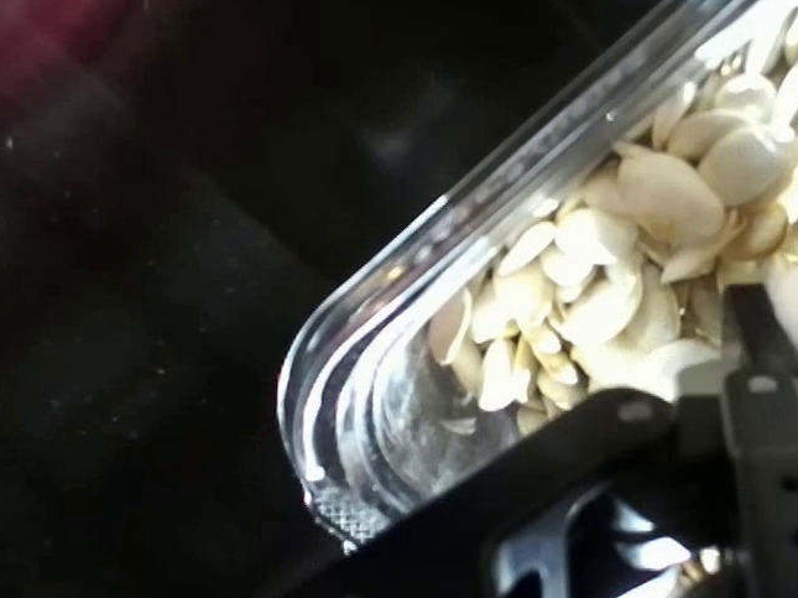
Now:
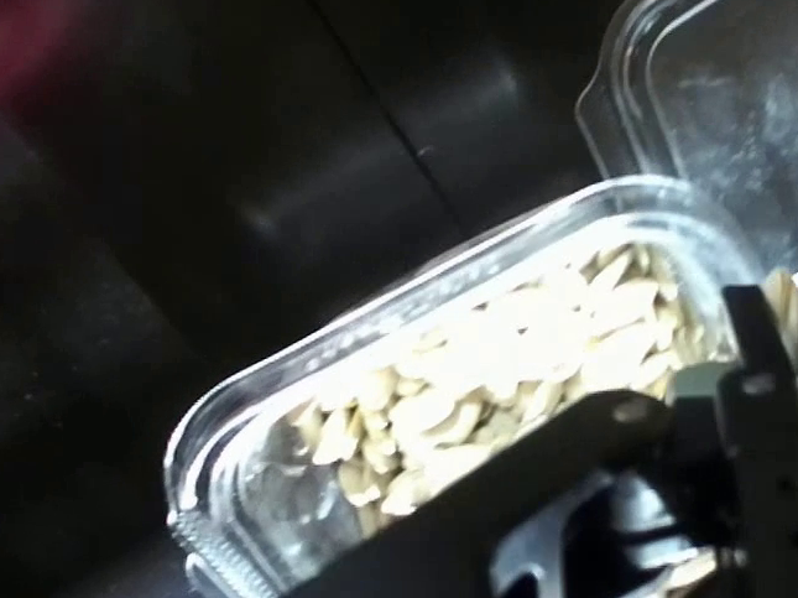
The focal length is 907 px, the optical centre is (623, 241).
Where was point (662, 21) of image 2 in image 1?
out of view
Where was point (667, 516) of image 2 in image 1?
moved
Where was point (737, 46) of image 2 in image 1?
out of view
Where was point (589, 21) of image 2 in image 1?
out of view
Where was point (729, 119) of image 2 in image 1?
out of view
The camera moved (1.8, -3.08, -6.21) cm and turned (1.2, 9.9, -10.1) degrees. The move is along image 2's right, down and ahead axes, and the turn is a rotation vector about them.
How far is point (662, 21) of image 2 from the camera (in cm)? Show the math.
Same point in image 1: out of view, so can't triangulate
Depth by eye ~ 24.9 cm
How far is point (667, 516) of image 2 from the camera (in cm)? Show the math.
Same point in image 1: it moved, so can't triangulate
Depth by eye ~ 12.2 cm
